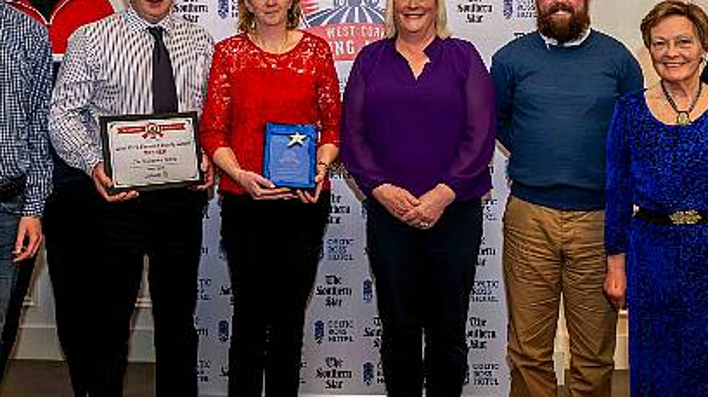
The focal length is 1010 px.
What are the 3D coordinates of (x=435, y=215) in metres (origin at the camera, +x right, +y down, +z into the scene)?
(0.25, 0.05, 3.08)

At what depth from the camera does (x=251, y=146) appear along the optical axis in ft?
10.2

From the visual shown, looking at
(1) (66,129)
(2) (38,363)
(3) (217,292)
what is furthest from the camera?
(2) (38,363)

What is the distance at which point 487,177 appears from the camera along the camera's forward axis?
320 cm

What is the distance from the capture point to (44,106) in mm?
3003

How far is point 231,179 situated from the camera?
3.09 meters

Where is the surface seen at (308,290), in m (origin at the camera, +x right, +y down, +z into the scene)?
(-0.14, 0.29, 3.19)

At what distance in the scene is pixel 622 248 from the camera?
288cm

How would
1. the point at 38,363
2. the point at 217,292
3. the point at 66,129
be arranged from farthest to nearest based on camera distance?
the point at 38,363 > the point at 217,292 > the point at 66,129

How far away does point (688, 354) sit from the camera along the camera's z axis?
9.01 ft

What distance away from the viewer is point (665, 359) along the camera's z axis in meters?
2.78

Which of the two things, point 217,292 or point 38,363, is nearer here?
point 217,292

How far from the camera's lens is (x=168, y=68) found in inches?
122

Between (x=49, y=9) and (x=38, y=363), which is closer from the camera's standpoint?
(x=49, y=9)

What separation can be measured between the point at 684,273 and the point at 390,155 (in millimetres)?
936

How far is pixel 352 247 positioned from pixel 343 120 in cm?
102

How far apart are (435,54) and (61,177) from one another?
4.23ft

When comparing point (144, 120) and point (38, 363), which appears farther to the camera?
point (38, 363)

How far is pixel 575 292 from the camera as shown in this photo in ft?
10.8

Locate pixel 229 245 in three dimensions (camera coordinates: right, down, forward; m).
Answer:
(-0.39, 0.15, 3.15)

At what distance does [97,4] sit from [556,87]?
5.12 feet

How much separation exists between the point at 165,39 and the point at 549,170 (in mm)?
1279

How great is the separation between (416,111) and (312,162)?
358mm
